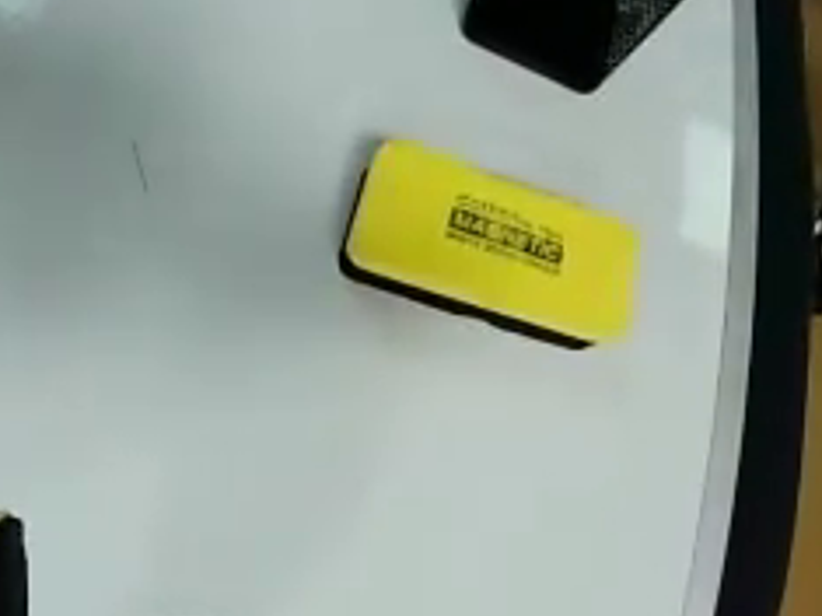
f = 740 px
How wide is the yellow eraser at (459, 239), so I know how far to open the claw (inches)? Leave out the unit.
2.1

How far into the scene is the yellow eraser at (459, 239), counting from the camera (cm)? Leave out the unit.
26.7

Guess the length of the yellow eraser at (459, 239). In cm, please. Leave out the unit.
11.0

